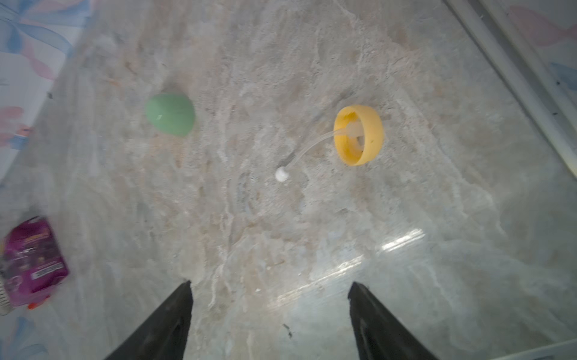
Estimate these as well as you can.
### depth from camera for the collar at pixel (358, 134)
9.3 in from the camera.

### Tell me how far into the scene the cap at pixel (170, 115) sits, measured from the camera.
Depth: 11.4 in.

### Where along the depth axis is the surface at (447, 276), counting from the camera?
About 9.5 in from the camera.

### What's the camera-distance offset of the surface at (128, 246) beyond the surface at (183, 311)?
It's 12.6 in deeper.

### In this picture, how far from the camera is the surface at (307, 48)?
I'd say 10.1 in.

